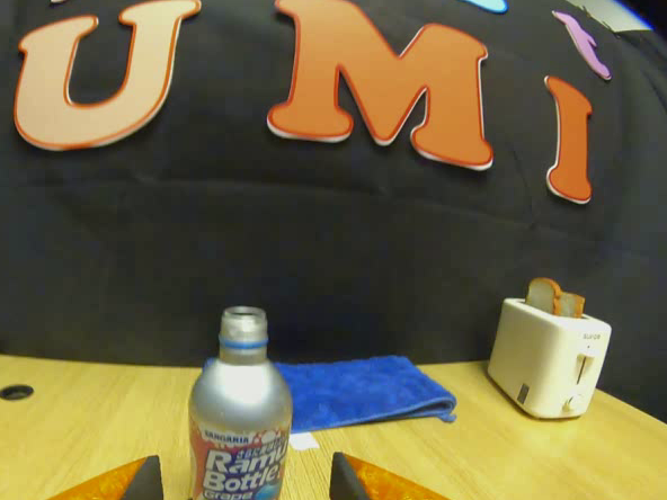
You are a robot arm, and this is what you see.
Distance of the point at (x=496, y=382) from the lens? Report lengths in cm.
55.6 centimeters.
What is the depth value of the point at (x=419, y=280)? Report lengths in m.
0.565 meters.
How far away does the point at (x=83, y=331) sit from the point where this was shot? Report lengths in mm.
422 millimeters.
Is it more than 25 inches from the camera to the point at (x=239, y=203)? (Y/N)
N.
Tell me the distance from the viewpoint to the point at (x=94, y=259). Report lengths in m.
0.414 meters.
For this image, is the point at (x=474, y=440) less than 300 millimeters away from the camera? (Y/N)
N.
